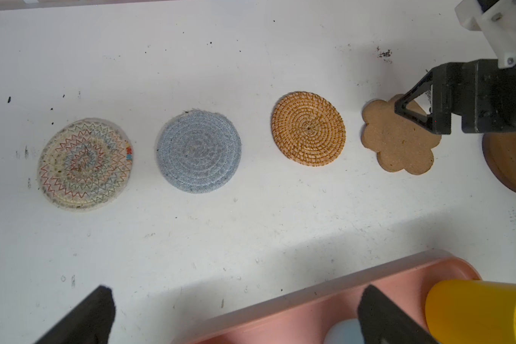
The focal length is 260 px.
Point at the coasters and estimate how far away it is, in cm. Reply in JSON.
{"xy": [198, 152], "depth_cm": 32.6}
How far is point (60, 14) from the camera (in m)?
0.378
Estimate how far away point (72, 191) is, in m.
0.291
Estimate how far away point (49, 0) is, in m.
0.407
